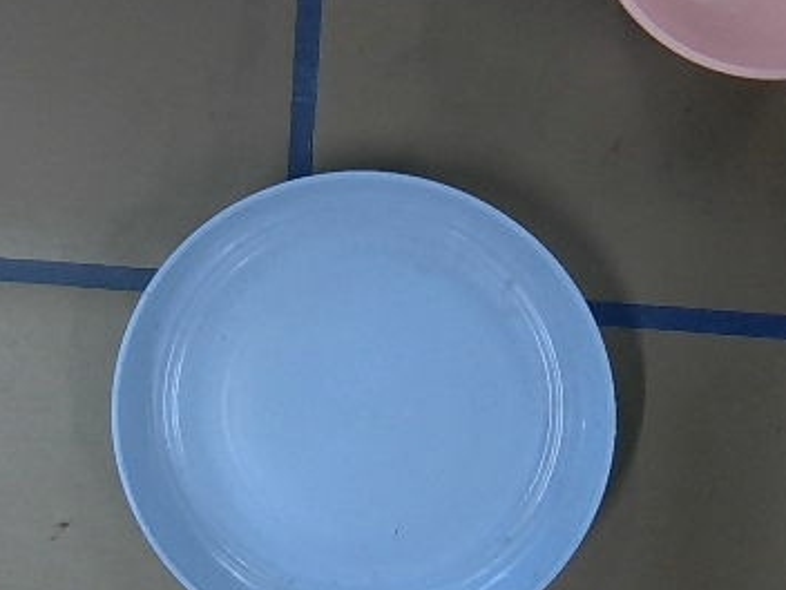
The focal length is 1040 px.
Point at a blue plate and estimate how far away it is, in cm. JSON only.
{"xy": [362, 394], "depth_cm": 43.5}
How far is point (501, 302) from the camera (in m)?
0.422
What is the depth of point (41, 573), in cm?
45.9
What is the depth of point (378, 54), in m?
0.416
